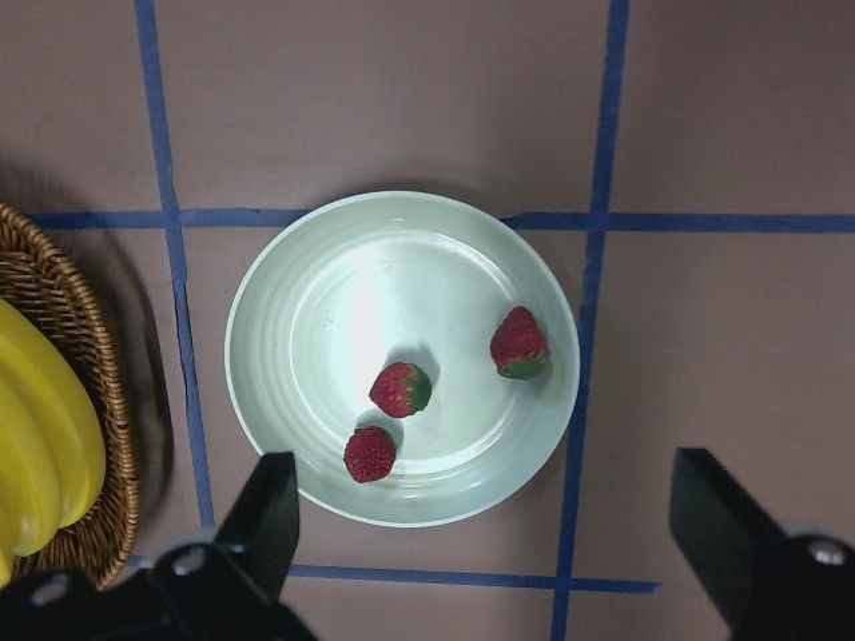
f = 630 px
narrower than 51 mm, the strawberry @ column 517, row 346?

yep

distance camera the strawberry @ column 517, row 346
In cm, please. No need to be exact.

That's 33 cm.

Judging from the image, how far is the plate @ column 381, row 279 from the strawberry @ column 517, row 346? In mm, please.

Approximately 84 mm.

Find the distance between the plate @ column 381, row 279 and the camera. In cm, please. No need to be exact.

About 35 cm.

